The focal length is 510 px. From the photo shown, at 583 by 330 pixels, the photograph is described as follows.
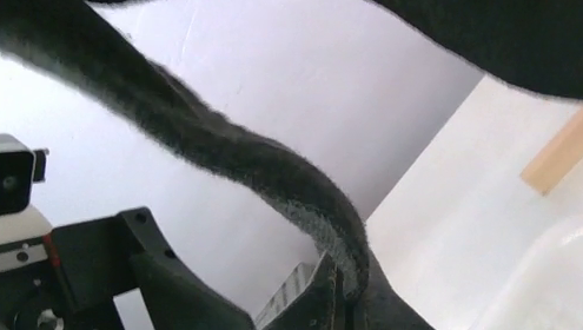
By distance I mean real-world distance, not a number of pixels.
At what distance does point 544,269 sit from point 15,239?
27.8 centimetres

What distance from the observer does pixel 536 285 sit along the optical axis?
8.68 inches

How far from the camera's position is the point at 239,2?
0.575 meters

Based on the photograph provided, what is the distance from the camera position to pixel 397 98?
626 mm

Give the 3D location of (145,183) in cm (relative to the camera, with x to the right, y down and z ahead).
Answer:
(-18.0, 2.4, 66.2)

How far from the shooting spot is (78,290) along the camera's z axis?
0.300 metres

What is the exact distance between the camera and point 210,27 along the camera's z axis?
0.586 m

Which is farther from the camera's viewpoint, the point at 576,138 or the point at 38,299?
the point at 576,138

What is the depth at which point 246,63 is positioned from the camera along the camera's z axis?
1.980 ft

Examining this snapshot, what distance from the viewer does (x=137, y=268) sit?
12.62 inches

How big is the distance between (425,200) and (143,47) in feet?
1.153

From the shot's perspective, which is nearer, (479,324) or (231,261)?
(479,324)

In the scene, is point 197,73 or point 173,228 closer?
point 197,73

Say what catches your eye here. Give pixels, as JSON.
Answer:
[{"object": "black sock", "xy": [323, 216]}]

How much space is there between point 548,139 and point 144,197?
0.484 meters

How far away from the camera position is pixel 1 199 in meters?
0.299

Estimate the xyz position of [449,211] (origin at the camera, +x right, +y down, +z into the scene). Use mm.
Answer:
(153, 45, 477)

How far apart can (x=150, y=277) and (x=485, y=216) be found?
11.03 inches
